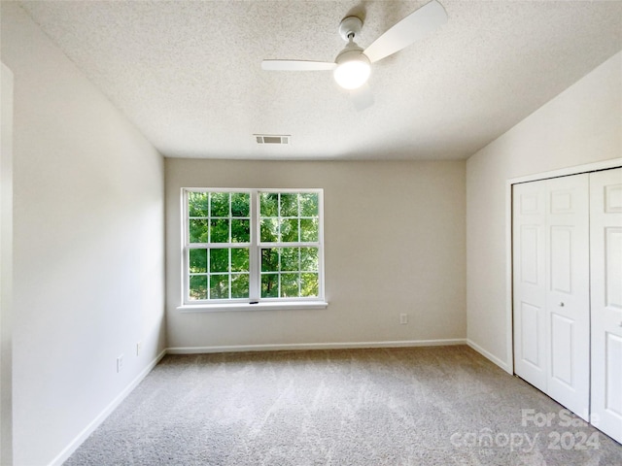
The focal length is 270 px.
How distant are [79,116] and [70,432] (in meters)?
2.07

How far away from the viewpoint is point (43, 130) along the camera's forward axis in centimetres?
157

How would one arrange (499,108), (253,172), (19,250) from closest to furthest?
(19,250), (499,108), (253,172)

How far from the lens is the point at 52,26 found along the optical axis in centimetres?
156

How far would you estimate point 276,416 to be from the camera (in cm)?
213

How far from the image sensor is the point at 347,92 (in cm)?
219

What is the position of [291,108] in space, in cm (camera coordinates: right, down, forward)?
(-17, -107, 236)

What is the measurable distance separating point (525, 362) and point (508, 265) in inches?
35.8

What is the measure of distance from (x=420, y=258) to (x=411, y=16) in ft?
8.81

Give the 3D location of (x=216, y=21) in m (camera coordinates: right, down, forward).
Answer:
(-0.55, -1.23, 1.60)

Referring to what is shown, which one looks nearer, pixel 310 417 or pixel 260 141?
pixel 310 417

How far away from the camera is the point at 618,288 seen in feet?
6.17

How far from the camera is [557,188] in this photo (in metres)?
2.27

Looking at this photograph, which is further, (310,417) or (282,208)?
(282,208)

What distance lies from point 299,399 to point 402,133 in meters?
2.67

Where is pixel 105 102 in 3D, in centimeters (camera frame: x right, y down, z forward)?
(-159, -101, 212)

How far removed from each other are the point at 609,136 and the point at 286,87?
232 centimetres

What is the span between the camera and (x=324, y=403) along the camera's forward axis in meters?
2.27

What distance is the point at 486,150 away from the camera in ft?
9.98

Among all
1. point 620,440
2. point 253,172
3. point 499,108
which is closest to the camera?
point 620,440

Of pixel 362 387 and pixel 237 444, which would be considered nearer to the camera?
pixel 237 444

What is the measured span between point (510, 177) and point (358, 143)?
1.55 metres

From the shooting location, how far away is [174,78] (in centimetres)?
198
